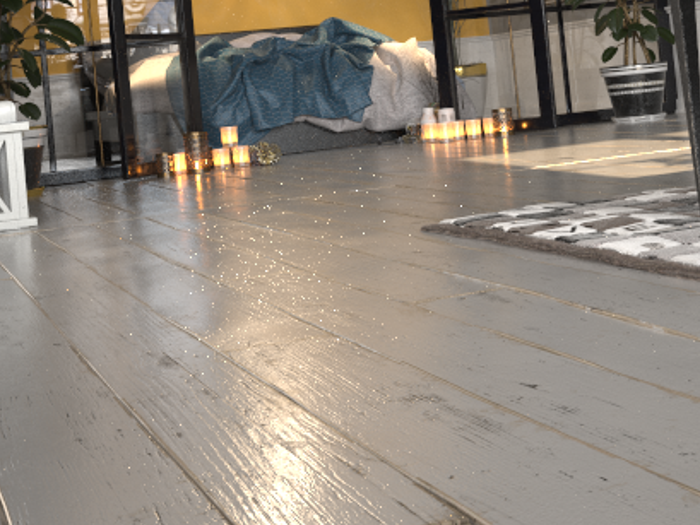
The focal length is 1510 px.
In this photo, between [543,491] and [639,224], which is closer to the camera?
[543,491]

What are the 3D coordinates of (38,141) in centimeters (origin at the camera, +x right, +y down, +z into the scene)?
(-133, -53, 663)

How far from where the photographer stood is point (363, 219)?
3.79m

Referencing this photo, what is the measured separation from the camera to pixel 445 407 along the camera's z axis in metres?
1.57

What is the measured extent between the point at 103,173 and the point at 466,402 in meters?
6.02

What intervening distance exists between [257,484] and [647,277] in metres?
1.07

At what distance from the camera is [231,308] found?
2474 mm

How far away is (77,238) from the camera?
416 cm

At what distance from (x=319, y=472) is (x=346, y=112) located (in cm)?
680

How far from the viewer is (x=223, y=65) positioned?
26.7 feet

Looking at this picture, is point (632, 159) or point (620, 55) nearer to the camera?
point (632, 159)

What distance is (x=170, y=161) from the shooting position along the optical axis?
706 centimetres

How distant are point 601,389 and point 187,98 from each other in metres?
6.05

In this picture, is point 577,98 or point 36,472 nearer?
point 36,472

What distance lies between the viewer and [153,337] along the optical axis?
2.27 meters

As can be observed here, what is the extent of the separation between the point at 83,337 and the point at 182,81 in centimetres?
518

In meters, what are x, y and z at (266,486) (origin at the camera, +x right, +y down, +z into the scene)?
(-0.07, 0.19, 1.35)

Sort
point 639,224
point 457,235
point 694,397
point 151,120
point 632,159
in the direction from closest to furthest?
1. point 694,397
2. point 639,224
3. point 457,235
4. point 632,159
5. point 151,120

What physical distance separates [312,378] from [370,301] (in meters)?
0.58

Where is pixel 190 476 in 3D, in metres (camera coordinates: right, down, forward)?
(-0.14, 0.19, 1.43)

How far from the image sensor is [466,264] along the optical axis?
266 centimetres

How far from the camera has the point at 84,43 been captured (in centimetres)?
737

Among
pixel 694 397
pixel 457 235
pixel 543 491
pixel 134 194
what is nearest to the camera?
pixel 543 491
